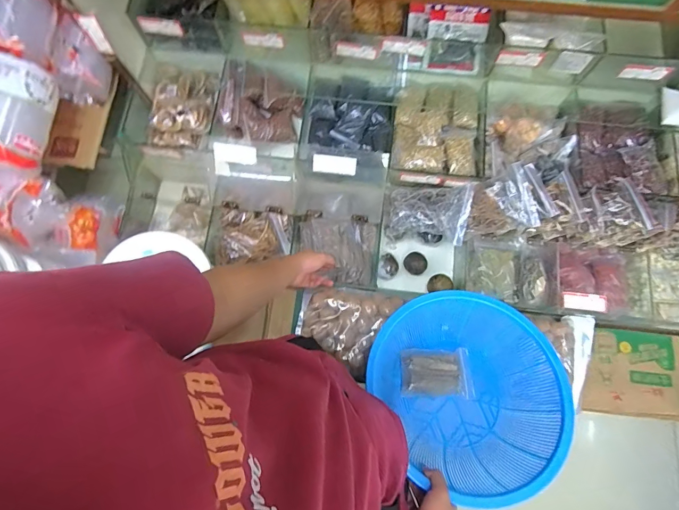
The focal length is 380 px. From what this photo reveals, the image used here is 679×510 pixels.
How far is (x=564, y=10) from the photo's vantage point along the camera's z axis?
553 millimetres

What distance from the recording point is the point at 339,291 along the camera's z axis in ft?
2.755

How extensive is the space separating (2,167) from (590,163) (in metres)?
1.142

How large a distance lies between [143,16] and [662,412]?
1396mm

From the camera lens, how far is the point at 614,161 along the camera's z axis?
32.19 inches

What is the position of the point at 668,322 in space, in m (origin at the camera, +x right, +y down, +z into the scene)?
(0.686, 0.141, 0.790)

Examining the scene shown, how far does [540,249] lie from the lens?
0.857 meters

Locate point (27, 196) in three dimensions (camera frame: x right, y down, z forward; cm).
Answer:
(-56.6, -10.6, 68.3)

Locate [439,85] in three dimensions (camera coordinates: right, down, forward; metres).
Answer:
(0.230, -0.389, 0.859)

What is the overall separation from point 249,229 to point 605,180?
31.52 inches

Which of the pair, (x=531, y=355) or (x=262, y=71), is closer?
(x=531, y=355)

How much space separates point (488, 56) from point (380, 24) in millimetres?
244

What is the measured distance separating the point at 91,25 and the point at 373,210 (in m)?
0.658

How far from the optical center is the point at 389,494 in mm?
483

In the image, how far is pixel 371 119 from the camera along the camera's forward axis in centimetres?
87.4

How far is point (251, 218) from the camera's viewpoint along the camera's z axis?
90.4 cm

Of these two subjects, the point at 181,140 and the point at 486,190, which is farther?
the point at 181,140

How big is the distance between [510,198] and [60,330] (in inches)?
30.23

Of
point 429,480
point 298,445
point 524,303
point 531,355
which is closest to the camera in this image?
point 298,445

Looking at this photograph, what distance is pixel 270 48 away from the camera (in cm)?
82.1

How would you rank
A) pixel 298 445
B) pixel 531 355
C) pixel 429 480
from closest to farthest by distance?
pixel 298 445 → pixel 429 480 → pixel 531 355

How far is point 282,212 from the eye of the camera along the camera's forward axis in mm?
904

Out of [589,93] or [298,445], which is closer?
[298,445]
